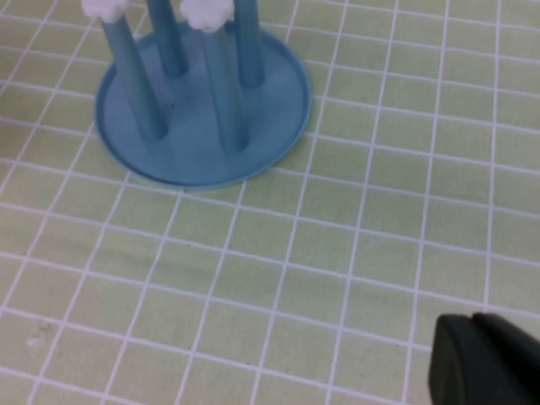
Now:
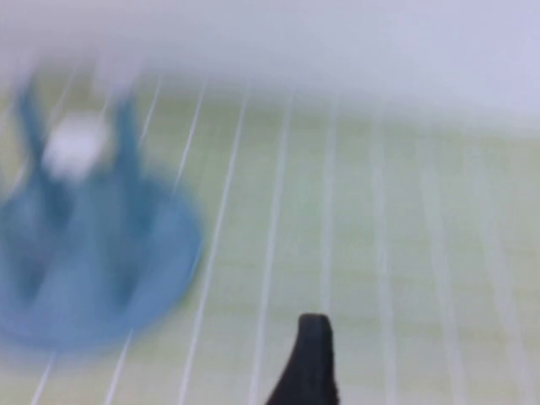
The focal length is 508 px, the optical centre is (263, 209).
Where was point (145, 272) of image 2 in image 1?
[257, 126]
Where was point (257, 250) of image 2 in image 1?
[364, 112]
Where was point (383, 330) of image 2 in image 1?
[480, 200]
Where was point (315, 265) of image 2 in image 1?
[420, 131]
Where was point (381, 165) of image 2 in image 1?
[507, 28]
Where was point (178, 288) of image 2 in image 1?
[286, 144]
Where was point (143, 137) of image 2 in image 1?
out of view
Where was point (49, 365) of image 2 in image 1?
[176, 201]
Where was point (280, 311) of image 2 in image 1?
[381, 174]
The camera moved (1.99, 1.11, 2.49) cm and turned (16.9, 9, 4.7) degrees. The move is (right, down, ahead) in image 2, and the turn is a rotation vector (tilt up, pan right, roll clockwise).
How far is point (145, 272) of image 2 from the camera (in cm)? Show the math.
Match in image 1: (257, 126)
Lens distortion: small
With the camera's turn undone = (257, 126) rotated by (-16.9, -9, -4.7) degrees = (175, 281)
Parallax in x = 175 - 145 = 30 px
Pixels from centre = 175 - 263 = -88 px
Depth = (focal length · move right - pixels from centre · move ahead) / parallax = (508 · 1.99 - (-88) · 2.49) / 30 = (1010.92 - (-219.12)) / 30 = 1230.04 / 30 = 41.0 cm
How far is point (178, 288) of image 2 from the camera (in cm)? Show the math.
Match in image 1: (286, 144)
Lens distortion: small
With the camera's turn undone = (286, 144) rotated by (-16.9, -9, -4.7) degrees = (206, 297)
Parallax in x = 206 - 178 = 28 px
Pixels from centre = 206 - 263 = -57 px
Depth = (focal length · move right - pixels from centre · move ahead) / parallax = (508 · 1.99 - (-57) · 2.49) / 28 = (1010.92 - (-141.93)) / 28 = 1152.85 / 28 = 41.2 cm
